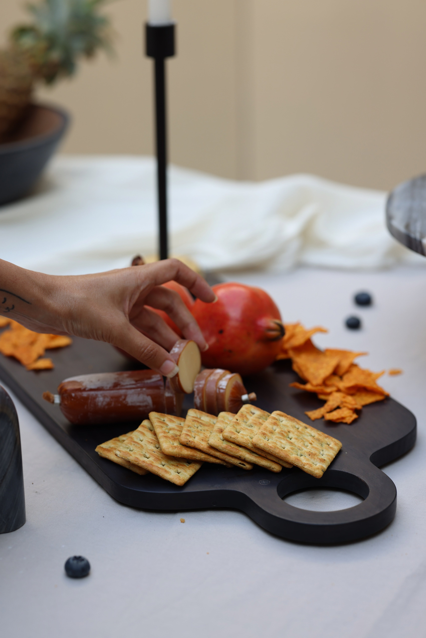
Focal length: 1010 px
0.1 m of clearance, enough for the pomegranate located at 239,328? yes
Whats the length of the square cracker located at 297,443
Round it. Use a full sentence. The estimated length of the square cracker located at 297,443 is 0.06 m.
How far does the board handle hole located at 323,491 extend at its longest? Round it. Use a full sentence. The estimate for the length of the board handle hole located at 323,491 is 0.07 m.
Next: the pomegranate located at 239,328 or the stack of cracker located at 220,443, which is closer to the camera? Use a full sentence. For the pomegranate located at 239,328 versus the stack of cracker located at 220,443, closer to the camera is the stack of cracker.
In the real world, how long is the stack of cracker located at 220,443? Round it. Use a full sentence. The longest visible dimension of the stack of cracker located at 220,443 is 0.17 m.
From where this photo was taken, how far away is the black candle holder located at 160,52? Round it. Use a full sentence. Along the camera's viewing axis, the black candle holder located at 160,52 is 0.97 m out.
